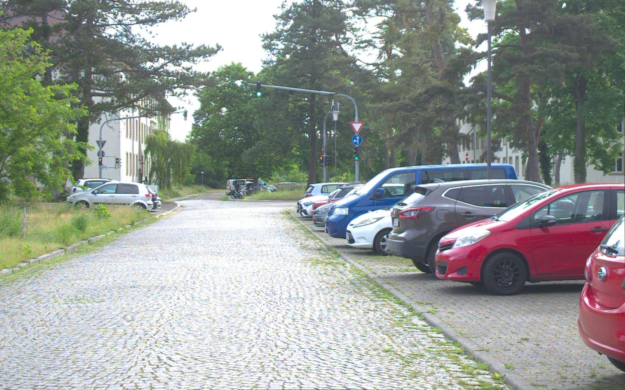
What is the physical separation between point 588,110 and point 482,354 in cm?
5292

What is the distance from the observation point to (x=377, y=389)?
824 centimetres

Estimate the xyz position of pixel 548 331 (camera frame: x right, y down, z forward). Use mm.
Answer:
(2500, 1470, 11733)

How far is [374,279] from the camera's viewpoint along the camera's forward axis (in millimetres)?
18627

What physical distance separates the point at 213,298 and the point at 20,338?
13.2 ft

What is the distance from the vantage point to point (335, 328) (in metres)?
11.6

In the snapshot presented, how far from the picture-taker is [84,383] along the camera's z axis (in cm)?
835

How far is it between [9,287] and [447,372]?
9.28m

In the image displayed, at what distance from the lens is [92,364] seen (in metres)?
9.24

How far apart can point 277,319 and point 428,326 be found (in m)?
1.71

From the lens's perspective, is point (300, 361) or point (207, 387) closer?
point (207, 387)

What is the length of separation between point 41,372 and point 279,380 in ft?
6.24

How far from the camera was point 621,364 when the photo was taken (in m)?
8.24

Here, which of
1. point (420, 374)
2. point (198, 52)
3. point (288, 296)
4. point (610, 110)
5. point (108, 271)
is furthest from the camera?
point (198, 52)

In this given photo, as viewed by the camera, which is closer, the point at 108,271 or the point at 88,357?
the point at 88,357

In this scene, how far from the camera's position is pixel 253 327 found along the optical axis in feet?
38.1

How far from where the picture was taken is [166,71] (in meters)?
70.0

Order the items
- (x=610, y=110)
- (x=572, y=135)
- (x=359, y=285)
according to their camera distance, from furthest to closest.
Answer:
(x=572, y=135)
(x=610, y=110)
(x=359, y=285)

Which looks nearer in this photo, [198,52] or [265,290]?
[265,290]

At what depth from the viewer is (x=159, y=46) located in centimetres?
7299

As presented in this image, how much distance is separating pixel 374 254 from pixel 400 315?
10.9 metres

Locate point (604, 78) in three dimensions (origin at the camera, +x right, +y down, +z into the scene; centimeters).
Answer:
(1673, -638, 6335)

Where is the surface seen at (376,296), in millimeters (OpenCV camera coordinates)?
(924, 1464, 15544)
